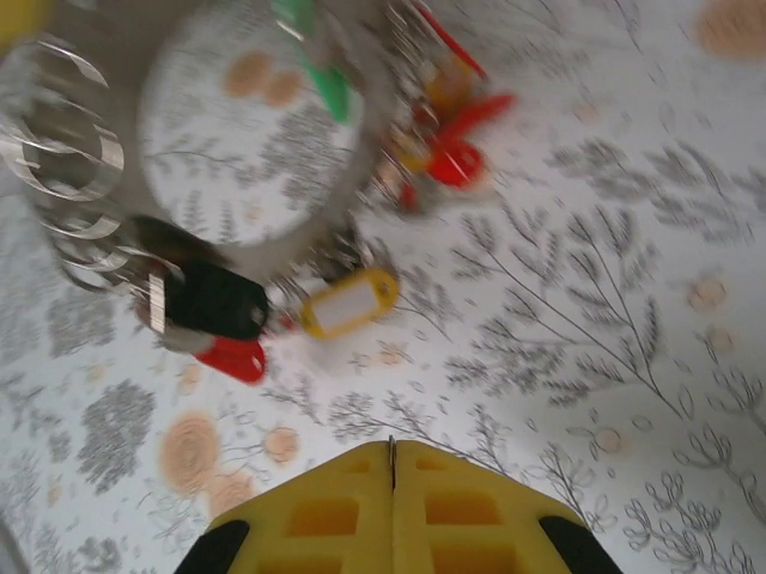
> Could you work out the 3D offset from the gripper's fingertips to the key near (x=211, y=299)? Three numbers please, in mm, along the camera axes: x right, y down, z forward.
[-57, -32, 54]
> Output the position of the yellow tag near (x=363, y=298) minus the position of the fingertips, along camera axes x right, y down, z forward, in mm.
[-12, -30, 123]
